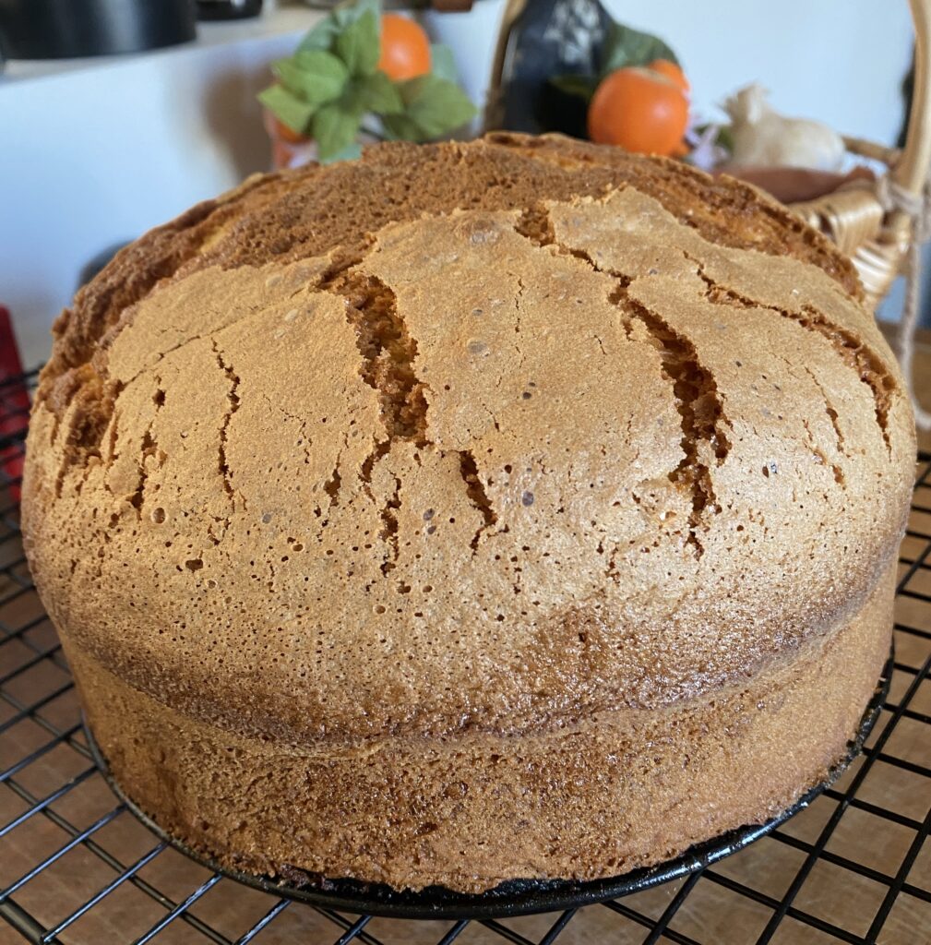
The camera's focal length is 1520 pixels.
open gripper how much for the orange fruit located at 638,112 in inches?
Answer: 2.0 inches.
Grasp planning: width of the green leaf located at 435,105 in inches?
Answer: 1.5 inches.
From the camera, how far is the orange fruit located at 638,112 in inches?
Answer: 30.2 inches.
